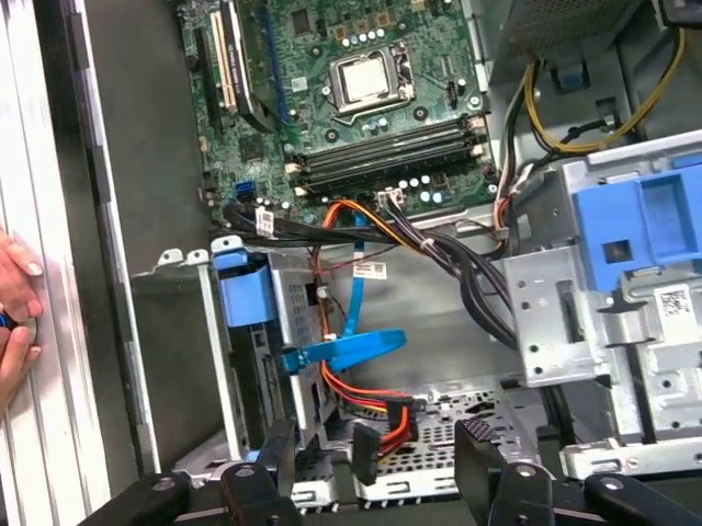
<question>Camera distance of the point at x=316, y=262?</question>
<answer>Somewhere near 313 millimetres.</answer>
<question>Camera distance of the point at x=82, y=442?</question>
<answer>Somewhere near 431 millimetres.</answer>
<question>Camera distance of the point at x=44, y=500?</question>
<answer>Somewhere near 439 millimetres.</answer>
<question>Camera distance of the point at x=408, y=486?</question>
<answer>Somewhere near 203 millimetres.</answer>
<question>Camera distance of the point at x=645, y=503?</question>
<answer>Somewhere near 92 millimetres.</answer>
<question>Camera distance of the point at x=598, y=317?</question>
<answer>Somewhere near 195 millimetres.</answer>
